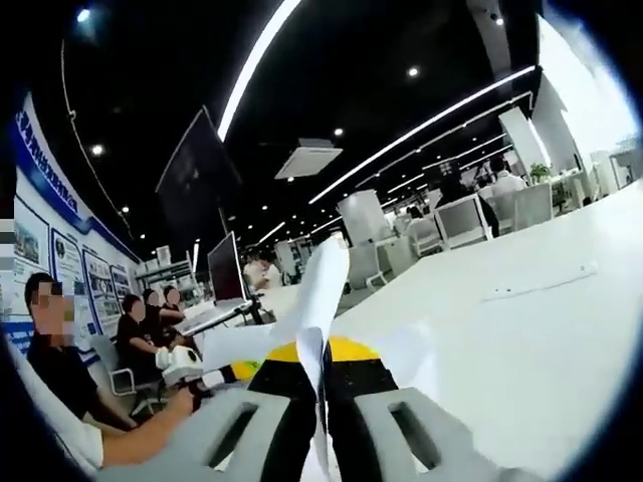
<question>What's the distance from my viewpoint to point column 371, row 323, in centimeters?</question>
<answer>50.5 cm</answer>
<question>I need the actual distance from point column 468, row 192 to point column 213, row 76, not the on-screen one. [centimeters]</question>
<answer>275.3 cm</answer>
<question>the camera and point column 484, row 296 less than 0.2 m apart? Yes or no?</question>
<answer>no</answer>
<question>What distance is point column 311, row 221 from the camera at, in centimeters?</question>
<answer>571.0 cm</answer>
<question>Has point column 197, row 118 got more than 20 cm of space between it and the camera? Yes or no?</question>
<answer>yes</answer>
